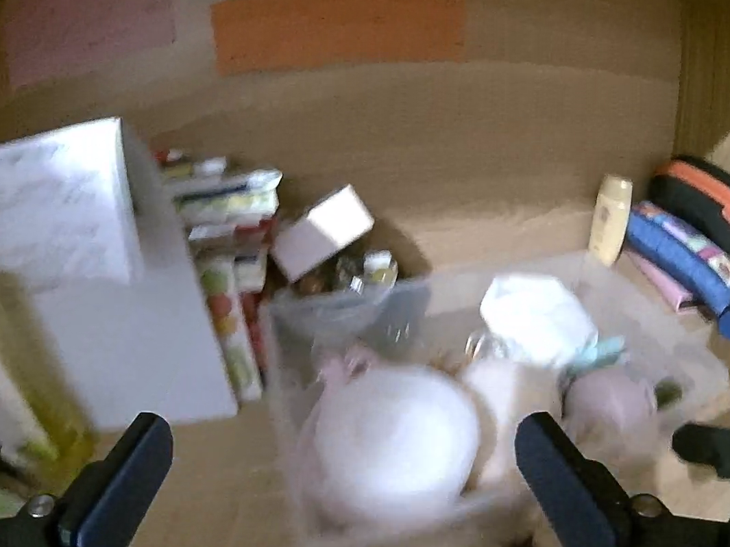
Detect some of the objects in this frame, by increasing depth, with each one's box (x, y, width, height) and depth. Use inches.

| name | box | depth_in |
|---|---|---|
| white round object | [313, 366, 166, 159] | 6.0 |
| pink round object | [565, 367, 91, 72] | 7.5 |
| white round object | [459, 357, 102, 131] | 7.7 |
| white box | [271, 186, 103, 97] | 11.4 |
| cream bottle | [589, 175, 44, 91] | 14.8 |

